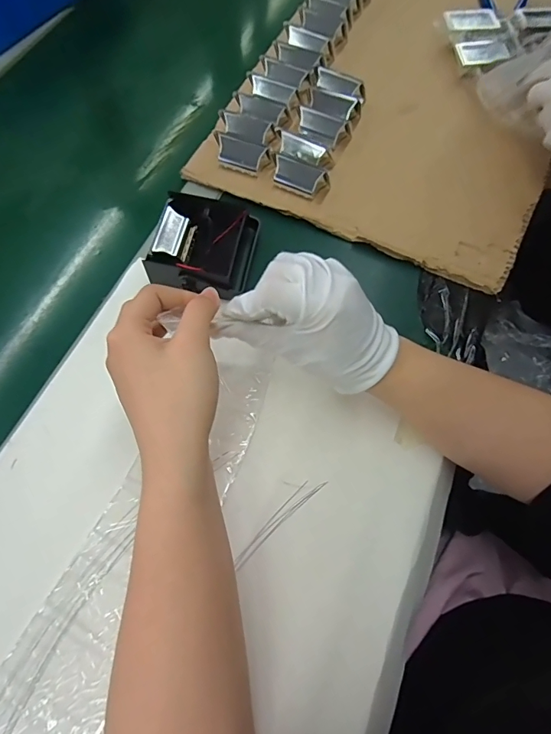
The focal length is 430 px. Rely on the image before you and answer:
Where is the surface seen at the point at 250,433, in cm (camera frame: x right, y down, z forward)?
(-2.1, 5.6, 36.4)

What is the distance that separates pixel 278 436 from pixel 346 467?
62mm

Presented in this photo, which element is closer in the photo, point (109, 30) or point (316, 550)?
point (316, 550)

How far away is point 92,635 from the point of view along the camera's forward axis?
0.304 metres

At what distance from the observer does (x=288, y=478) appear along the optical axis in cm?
35.2

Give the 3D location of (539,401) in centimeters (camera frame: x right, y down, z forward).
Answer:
(20.6, 2.7, 33.5)

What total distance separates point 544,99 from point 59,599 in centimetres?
62.2

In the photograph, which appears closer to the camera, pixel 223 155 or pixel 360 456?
pixel 360 456

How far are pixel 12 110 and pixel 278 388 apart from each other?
57.0cm

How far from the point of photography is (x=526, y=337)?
0.611 metres

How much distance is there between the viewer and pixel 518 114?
487 millimetres

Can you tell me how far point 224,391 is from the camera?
0.377 m

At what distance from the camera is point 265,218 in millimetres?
445

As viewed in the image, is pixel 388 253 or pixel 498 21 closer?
pixel 388 253

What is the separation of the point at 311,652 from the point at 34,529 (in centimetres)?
24.8

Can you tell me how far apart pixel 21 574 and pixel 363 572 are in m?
0.284

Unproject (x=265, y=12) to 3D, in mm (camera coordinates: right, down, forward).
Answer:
(-19, -662, 800)

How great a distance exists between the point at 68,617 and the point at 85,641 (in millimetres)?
22

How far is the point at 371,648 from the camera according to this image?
0.310m

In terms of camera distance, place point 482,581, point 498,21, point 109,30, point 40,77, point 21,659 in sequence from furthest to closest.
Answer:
point 109,30
point 40,77
point 498,21
point 482,581
point 21,659

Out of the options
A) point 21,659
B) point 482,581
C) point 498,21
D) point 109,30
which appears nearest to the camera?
point 21,659

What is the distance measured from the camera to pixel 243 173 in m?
0.464

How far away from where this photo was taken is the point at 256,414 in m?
0.371
